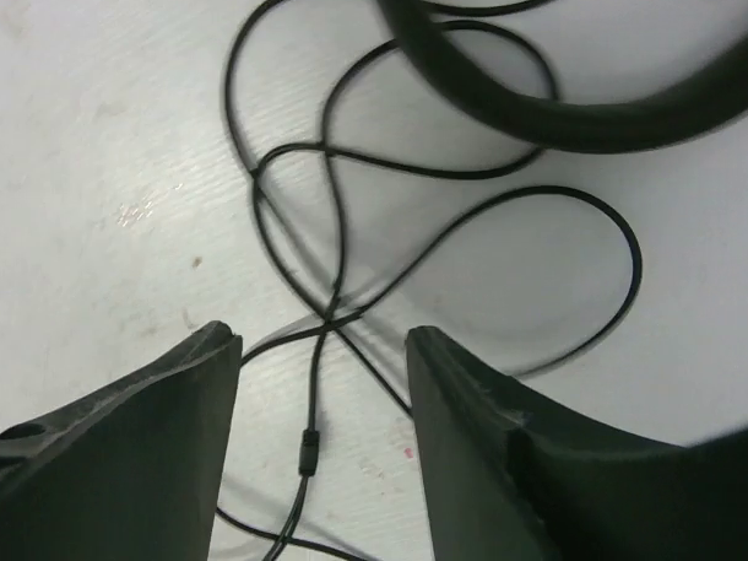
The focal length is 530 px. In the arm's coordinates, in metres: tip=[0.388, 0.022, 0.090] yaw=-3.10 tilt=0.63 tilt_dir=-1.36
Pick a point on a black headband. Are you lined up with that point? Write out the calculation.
Black headband: at (654, 122)
Going straight down, the gripper lands at: (345, 260)
Error right in the image ≈ 0.102 m
Error up in the image ≈ 0.057 m
Image right, in the arm's axes = (cos(yaw), sin(yaw)) = (cos(-3.10), sin(-3.10)) = (-0.999, -0.042)
Image up, in the arm's axes = (-sin(yaw), cos(yaw)) = (0.042, -0.999)
Move = error right * image right + error up * image up = 0.102 * (-0.999, -0.042) + 0.057 * (0.042, -0.999) = (-0.100, -0.061) m
New position = tip + move = (0.388, 0.022) + (-0.100, -0.061) = (0.288, -0.039) m
Length of the move = sqrt((-0.100)^2 + (-0.061)^2) = 0.117 m
Lined up (within 0.02 m)? 0.117 >= 0.02, so no
